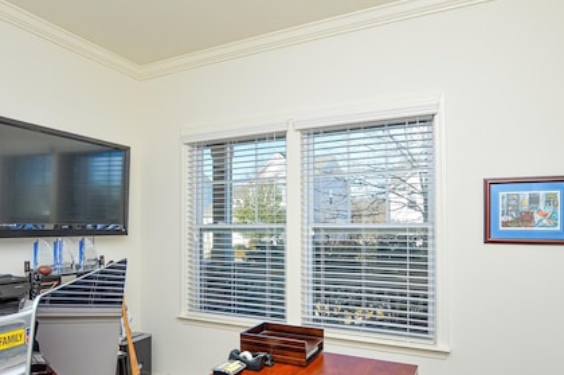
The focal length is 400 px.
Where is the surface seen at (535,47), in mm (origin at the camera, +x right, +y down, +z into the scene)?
(1514, -827, 2476)

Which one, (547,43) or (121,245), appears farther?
(121,245)

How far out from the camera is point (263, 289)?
3.18 m

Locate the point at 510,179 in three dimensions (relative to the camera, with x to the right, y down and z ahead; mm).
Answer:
(1382, -42, 2428)

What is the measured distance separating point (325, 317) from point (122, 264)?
7.01ft

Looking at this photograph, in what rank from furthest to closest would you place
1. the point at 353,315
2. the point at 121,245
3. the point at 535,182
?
the point at 121,245 → the point at 353,315 → the point at 535,182

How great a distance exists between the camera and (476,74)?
260 cm

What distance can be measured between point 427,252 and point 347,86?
1309 mm

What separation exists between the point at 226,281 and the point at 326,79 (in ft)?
5.99

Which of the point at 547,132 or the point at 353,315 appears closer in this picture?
the point at 547,132

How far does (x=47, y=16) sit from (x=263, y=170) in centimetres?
192

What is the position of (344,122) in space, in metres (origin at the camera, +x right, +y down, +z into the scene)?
(0.45, -0.46, 2.92)

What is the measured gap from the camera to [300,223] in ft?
9.97

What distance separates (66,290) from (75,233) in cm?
252

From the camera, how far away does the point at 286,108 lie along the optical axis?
317 cm

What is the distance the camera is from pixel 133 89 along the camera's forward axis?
383 cm

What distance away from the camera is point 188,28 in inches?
125

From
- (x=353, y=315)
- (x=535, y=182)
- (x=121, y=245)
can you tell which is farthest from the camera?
(x=121, y=245)

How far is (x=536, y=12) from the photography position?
2496mm

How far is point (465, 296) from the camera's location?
8.16 ft

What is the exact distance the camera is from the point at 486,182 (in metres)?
2.49

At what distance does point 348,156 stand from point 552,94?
127cm

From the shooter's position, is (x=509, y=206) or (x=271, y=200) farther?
(x=271, y=200)
